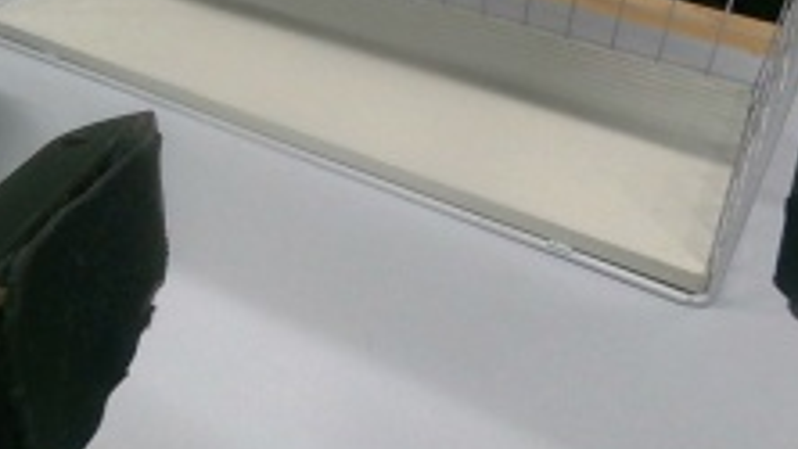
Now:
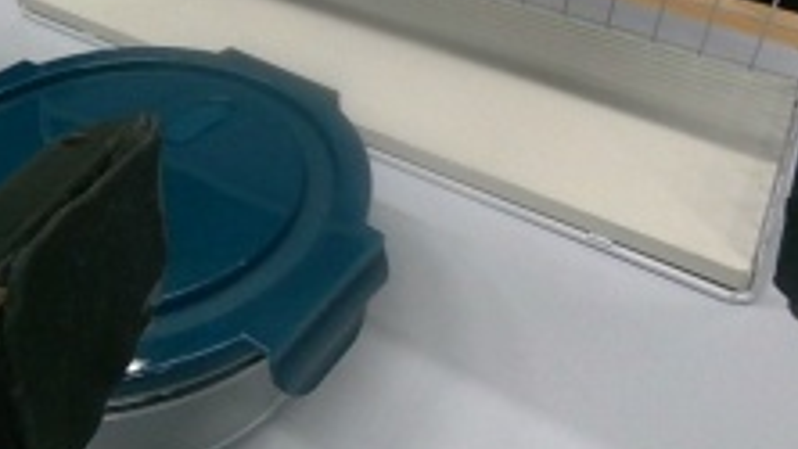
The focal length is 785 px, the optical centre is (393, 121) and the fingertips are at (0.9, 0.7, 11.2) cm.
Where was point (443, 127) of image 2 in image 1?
[405, 139]
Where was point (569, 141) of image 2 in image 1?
[529, 150]
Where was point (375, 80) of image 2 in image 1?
[338, 95]
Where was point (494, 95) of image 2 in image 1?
[455, 106]
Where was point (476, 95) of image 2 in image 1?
[437, 106]
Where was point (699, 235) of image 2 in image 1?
[657, 239]
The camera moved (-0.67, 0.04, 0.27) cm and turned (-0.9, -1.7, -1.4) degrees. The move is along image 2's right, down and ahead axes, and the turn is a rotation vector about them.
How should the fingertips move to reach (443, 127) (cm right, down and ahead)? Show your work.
Same point in image 1: (405, 139)
Lens distortion: small
Without the rotation = (405, 139) rotated by (0.9, 1.7, 1.4) degrees = (428, 127)
Parallax in x = 428 - 443 = -15 px
Pixels from centre = 428 - 393 = 35 px
Depth = (focal length · move right - pixels from centre · move ahead) / parallax = (785 · (-0.67) - 35 · 0.27) / (-15) = (-525.95 - 9.45) / (-15) = -535.4 / (-15) = 35.7 cm
Right of the camera = (x - centre x) · depth / focal length = (443 - 393) · 35.7 / 785 = 2.3 cm
Down from the camera = (y - centre y) · depth / focal length = (127 - 121) · 35.7 / 785 = 0.3 cm
Offset = (right, down, depth) - fingertips = (2.3, 0.3, 35.7) - (0.9, 0.7, 11.2) = (1.4, -0.4, 24.5) cm
Between the fingers? no
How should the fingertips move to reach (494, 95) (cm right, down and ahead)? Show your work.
Same point in image 1: (455, 106)
Lens distortion: small
Without the rotation = (455, 106) rotated by (0.9, 1.7, 1.4) degrees = (479, 95)
Parallax in x = 479 - 494 = -15 px
Pixels from centre = 479 - 393 = 86 px
Depth = (focal length · move right - pixels from centre · move ahead) / parallax = (785 · (-0.67) - 86 · 0.27) / (-15) = (-525.95 - 23.22) / (-15) = -549.17 / (-15) = 36.6 cm
Right of the camera = (x - centre x) · depth / focal length = (494 - 393) · 36.6 / 785 = 4.7 cm
Down from the camera = (y - centre y) · depth / focal length = (95 - 121) · 36.6 / 785 = -1.2 cm
Offset = (right, down, depth) - fingertips = (4.7, -1.2, 36.6) - (0.9, 0.7, 11.2) = (3.8, -1.9, 25.4) cm
Between the fingers? no
